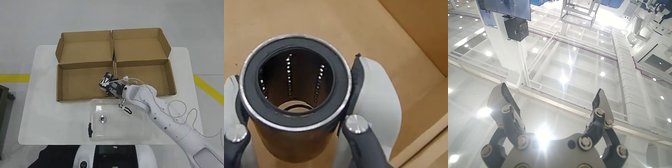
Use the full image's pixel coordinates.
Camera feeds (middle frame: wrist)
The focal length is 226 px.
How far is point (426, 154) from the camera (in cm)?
12.3
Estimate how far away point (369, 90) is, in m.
0.101
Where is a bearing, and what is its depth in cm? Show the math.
Pixel: (295, 124)
Endpoints: (253, 121), (347, 64)
Span in the image = sqrt((347 - 253)^2 + (121 - 64)^2) = 110 px
Real span: about 5.1 cm
Distance from the camera = focal length * real span / span in the image = 226 * 5.1 / 110 = 10.5 cm
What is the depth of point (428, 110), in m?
0.155
